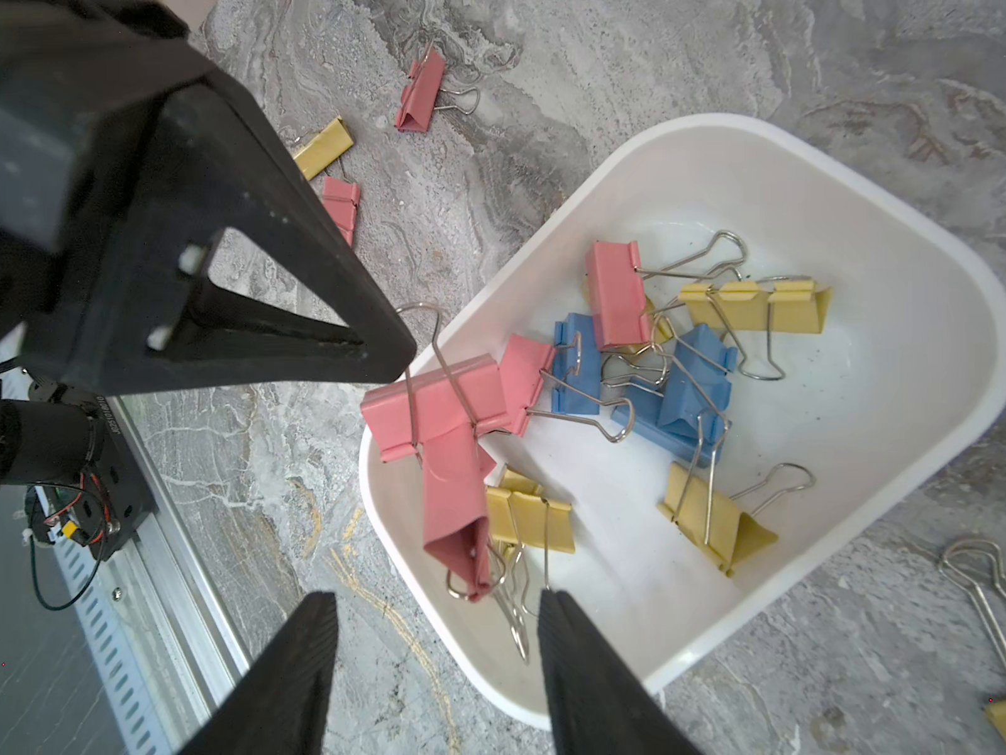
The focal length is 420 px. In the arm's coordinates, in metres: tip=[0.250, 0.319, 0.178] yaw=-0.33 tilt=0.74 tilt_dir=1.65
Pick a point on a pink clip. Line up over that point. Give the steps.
Pink clip: at (613, 260)
Going straight down, the gripper lands at: (533, 530)
Error right in the image: about 0.048 m
Error up in the image: about 0.128 m
Image right, in the arm's axes = (cos(yaw), sin(yaw)) = (cos(-0.33), sin(-0.33)) = (0.946, -0.324)
Image up, in the arm's axes = (-sin(yaw), cos(yaw)) = (0.324, 0.946)
Move = error right * image right + error up * image up = 0.048 * (0.946, -0.324) + 0.128 * (0.324, 0.946) = (0.087, 0.106) m
Goal = tip + move = (0.250, 0.319) + (0.087, 0.106) = (0.337, 0.425) m
Length of the move = sqrt(0.087^2 + 0.106^2) = 0.137 m
Lined up to begin with (within 0.02 m)? 0.137 >= 0.02, so no
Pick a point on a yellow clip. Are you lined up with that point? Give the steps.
Yellow clip: at (329, 145)
Going straight down, the gripper lands at: (533, 530)
Error right in the image: about -0.147 m
Error up in the image: about 0.256 m
Image right, in the arm's axes = (cos(yaw), sin(yaw)) = (cos(-0.33), sin(-0.33)) = (0.946, -0.324)
Image up, in the arm's axes = (-sin(yaw), cos(yaw)) = (0.324, 0.946)
Move = error right * image right + error up * image up = -0.147 * (0.946, -0.324) + 0.256 * (0.324, 0.946) = (-0.056, 0.290) m
Goal = tip + move = (0.250, 0.319) + (-0.056, 0.290) = (0.194, 0.609) m
Length of the move = sqrt((-0.056)^2 + 0.290^2) = 0.295 m
Lined up (within 0.02 m)? 0.295 >= 0.02, so no
